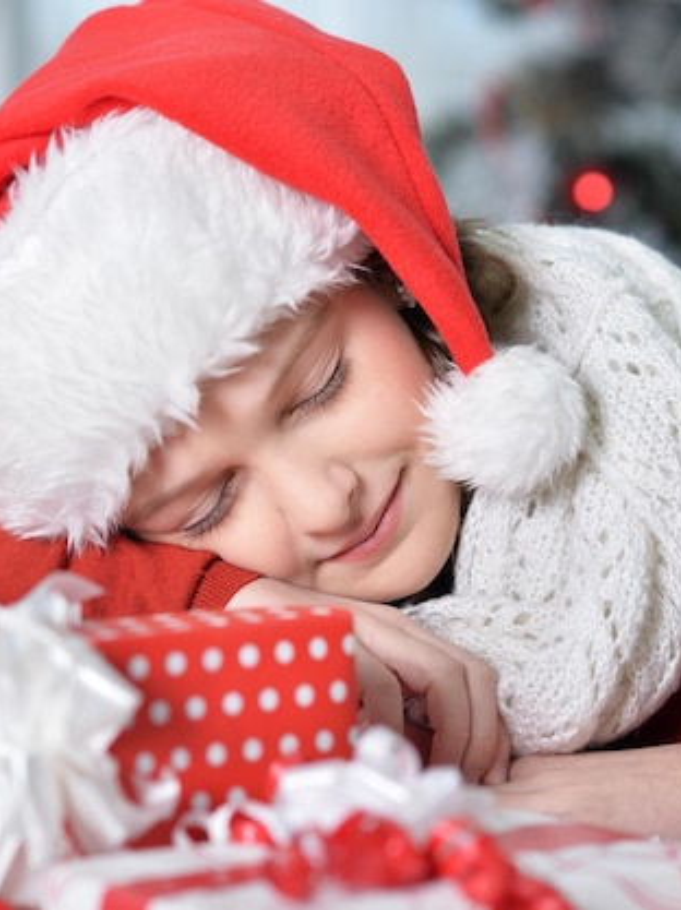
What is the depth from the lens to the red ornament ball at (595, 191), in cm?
254.1
